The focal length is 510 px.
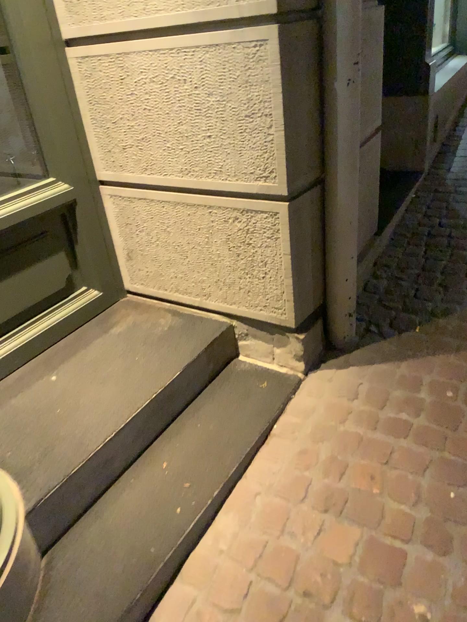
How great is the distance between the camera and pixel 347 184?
5.39ft

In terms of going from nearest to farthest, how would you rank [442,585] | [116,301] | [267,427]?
[442,585], [267,427], [116,301]

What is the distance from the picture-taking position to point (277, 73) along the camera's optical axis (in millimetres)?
1389

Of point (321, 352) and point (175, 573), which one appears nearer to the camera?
point (175, 573)

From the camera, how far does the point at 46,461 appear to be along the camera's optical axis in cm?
141

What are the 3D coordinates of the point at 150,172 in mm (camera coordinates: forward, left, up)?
(1817, 289, 467)

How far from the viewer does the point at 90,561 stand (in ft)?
4.26

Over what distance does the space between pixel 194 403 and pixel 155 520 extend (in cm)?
48

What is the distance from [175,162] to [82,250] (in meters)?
0.54

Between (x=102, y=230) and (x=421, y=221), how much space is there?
1679 mm

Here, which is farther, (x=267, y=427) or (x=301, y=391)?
(x=301, y=391)

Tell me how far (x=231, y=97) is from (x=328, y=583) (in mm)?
1333

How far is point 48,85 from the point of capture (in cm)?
171

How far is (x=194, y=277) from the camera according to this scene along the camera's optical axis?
1.94m

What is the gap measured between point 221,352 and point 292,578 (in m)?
0.84

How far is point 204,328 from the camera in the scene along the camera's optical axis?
1.95 metres

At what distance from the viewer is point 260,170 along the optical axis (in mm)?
1561

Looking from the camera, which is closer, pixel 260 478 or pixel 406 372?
pixel 260 478

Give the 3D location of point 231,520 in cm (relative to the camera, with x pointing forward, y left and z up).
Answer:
(143, 0, -60)

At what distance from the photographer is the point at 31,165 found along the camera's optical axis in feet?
7.87

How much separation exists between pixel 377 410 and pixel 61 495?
1.00m

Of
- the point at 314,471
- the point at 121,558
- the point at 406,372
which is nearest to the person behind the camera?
the point at 121,558

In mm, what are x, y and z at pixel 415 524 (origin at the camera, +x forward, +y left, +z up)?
(1343, -481, -578)
